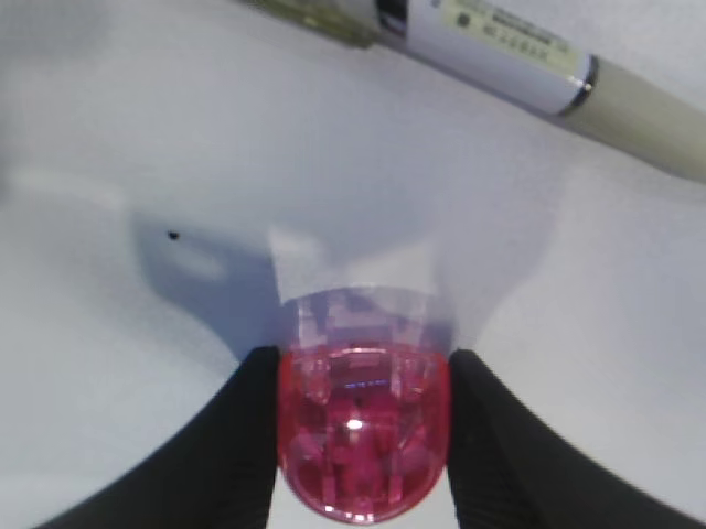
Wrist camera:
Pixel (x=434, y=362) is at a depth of 10.9 cm.
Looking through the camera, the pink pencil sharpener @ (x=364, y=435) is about 10.9 cm away.
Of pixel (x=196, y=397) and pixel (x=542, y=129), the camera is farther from pixel (x=196, y=397).
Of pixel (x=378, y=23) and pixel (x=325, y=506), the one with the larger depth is pixel (x=325, y=506).
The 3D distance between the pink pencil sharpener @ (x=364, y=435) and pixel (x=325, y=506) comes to 1.8 cm.
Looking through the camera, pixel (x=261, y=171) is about 10.3 cm away.
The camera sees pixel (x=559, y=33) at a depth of 9.5 cm.
